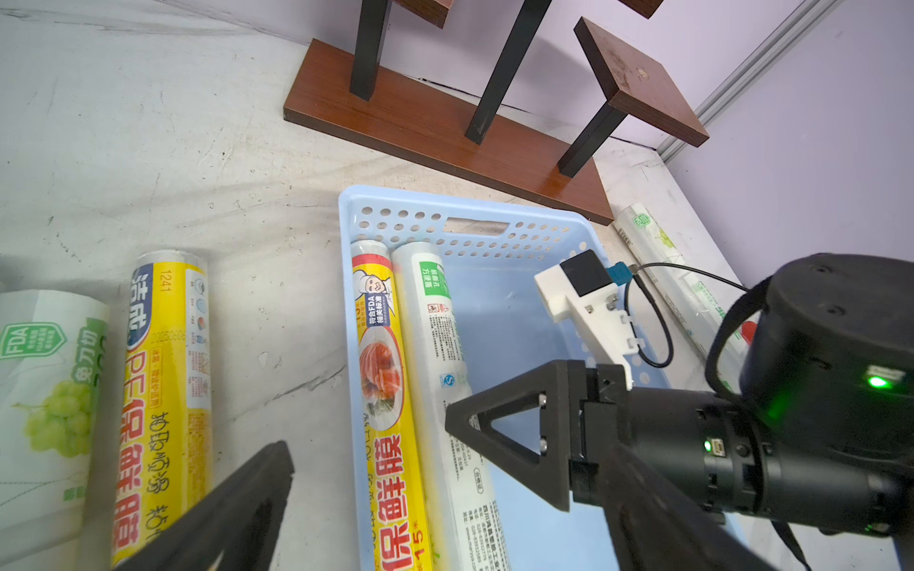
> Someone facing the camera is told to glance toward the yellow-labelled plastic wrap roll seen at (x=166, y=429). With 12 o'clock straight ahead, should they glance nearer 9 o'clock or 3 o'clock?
3 o'clock
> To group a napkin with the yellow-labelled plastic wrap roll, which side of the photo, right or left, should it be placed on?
left
